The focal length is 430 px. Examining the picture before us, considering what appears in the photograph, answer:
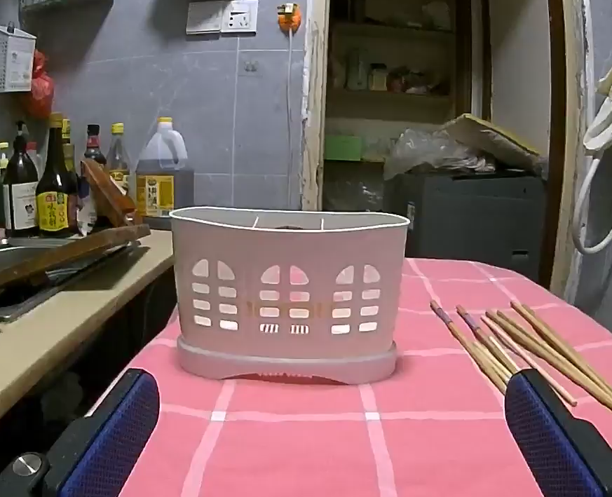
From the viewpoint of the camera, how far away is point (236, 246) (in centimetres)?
31.1

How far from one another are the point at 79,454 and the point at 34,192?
940mm

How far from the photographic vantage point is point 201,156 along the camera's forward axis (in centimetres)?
99.8

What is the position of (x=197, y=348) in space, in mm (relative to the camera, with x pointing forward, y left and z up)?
(344, 91, -83)

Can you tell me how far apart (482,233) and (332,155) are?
0.974 metres

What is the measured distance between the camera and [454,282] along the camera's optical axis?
0.575 m

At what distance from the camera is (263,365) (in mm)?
332

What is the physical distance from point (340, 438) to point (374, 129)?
219.0 cm

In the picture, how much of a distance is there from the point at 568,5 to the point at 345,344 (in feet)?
3.935

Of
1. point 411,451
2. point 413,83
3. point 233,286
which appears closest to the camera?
point 411,451

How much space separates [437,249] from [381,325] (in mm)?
1132

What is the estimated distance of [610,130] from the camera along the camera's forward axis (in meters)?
0.831

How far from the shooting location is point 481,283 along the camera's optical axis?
0.570 meters

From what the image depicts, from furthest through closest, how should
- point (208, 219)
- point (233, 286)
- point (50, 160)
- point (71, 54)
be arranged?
point (71, 54), point (50, 160), point (208, 219), point (233, 286)

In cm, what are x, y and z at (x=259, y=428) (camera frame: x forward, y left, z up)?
(27.0, 3.2, -12.0)

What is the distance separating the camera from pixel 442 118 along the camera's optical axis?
2.236 m

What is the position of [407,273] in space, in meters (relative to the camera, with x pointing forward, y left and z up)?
(0.615, -0.148, -0.036)

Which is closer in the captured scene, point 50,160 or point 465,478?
point 465,478

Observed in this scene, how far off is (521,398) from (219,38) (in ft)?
3.391

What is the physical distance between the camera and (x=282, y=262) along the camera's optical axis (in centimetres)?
31.1

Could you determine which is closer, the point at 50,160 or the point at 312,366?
the point at 312,366

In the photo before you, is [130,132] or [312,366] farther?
[130,132]

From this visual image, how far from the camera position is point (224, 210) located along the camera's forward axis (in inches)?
14.59
